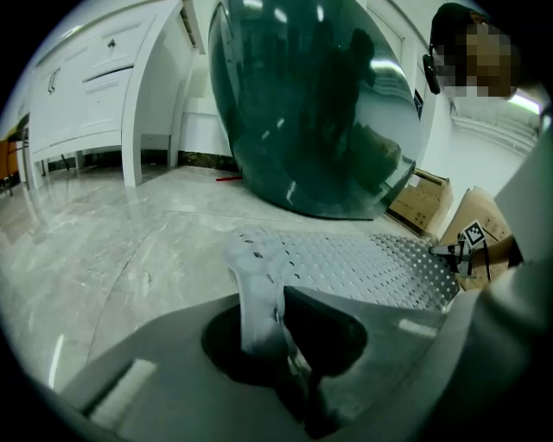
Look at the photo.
From where this photo was taken, how far away is pixel x=179, y=198, in inches? Digits only.
13.9
distance from camera to pixel x=345, y=255, in inches? Digits only.
12.3
Pixel x=182, y=121 and pixel x=334, y=193: which one is nearer to the camera?
pixel x=334, y=193
What is the distance between pixel x=191, y=148 and pixel x=345, y=255, measured point to point, in inches? Digits only.
39.7
So how far away from us is pixel x=262, y=185 in this picture, in inches? Digits only.
18.0
